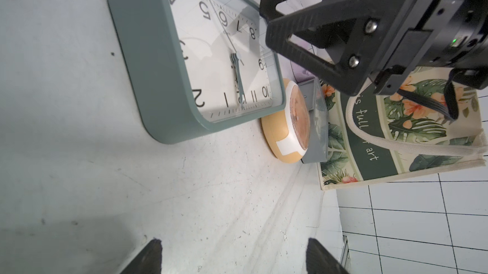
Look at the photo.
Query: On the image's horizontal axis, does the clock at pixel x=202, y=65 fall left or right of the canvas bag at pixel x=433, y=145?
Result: Left
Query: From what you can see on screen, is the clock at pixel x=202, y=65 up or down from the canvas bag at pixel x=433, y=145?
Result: Up
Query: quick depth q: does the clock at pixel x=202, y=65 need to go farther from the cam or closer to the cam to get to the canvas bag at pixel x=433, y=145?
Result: Farther
